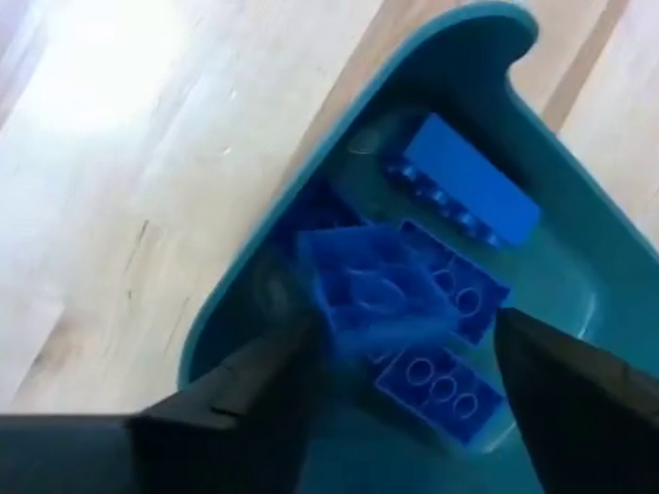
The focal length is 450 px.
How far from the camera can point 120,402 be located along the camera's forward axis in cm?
18.7

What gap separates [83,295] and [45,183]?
43 millimetres

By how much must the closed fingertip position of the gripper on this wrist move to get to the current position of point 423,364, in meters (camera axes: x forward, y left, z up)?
(0.080, -0.022, -0.030)

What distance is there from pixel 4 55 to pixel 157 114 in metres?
0.05

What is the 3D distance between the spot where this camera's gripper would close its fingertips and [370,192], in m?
0.09

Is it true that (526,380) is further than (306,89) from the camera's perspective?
No

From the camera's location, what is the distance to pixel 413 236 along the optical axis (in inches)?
6.78

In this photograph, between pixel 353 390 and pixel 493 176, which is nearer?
pixel 493 176

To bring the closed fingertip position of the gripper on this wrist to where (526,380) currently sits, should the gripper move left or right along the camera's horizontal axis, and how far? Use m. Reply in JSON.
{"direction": "right", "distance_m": 0.020}

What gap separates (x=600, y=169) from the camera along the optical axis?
0.22 metres

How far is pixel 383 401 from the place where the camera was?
20.2cm

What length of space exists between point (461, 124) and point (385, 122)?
30mm

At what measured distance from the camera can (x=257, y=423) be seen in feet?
0.20

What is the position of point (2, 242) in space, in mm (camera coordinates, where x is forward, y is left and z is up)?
(164, 115, 2)

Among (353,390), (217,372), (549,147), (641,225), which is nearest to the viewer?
(217,372)

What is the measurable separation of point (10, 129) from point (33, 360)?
0.09 metres

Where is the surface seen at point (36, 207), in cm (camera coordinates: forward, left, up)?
(16.4, 10.3, 1.4)

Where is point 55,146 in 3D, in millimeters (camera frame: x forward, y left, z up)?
(161, 95, 35)

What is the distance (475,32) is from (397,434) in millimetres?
171

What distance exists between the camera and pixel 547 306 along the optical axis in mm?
224

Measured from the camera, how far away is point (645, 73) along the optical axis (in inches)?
8.43

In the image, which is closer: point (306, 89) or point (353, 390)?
point (306, 89)

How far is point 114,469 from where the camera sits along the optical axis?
3.7 centimetres

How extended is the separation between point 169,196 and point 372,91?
102 mm

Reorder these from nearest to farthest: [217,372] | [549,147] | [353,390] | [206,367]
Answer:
[217,372] < [206,367] < [549,147] < [353,390]

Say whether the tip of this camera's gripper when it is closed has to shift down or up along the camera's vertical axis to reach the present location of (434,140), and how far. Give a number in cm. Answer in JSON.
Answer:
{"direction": "up", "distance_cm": 5.8}

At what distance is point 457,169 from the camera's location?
0.529 feet
